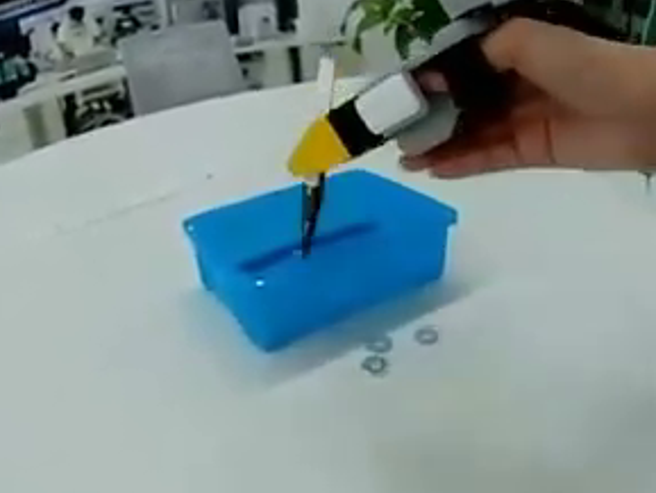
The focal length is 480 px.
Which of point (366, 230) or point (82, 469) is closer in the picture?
point (82, 469)

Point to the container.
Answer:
(316, 257)

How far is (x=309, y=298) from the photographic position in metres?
0.289

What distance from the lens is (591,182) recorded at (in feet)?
1.789

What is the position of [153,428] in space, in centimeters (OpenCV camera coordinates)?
(-9.8, 9.8, 23.9)

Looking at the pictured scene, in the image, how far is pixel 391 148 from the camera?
0.643 meters

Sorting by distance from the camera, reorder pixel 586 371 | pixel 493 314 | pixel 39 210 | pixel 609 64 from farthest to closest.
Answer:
pixel 39 210
pixel 493 314
pixel 586 371
pixel 609 64

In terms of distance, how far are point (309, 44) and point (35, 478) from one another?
3124mm

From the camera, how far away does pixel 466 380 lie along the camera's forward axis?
261 mm

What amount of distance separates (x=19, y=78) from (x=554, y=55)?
5684 mm

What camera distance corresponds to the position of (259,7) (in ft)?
10.291

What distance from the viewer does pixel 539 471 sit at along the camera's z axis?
201 millimetres

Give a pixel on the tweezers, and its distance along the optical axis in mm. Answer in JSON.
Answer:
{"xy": [309, 212], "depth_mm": 286}

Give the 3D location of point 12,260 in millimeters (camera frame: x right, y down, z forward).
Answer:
(-344, 0, 444)

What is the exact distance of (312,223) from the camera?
0.964 feet

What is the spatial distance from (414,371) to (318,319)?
0.070 meters

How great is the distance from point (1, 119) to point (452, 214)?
2589 millimetres

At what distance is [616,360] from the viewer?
0.875ft

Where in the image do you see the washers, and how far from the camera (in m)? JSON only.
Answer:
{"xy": [380, 344], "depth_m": 0.294}
